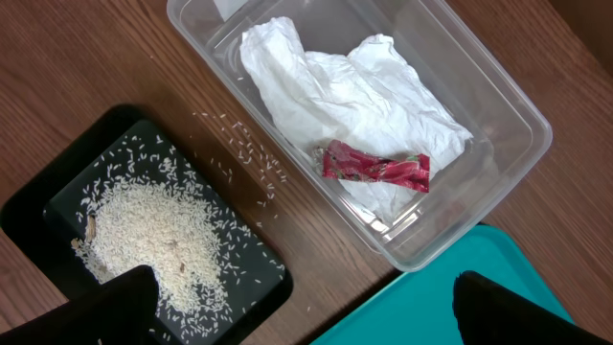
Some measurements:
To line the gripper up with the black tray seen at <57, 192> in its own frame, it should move 28.6 centimetres left and 10.3 centimetres down.
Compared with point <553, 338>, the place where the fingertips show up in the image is higher.
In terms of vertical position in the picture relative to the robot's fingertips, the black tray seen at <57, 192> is further up.
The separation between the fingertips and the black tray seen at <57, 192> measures 38.5 centimetres.
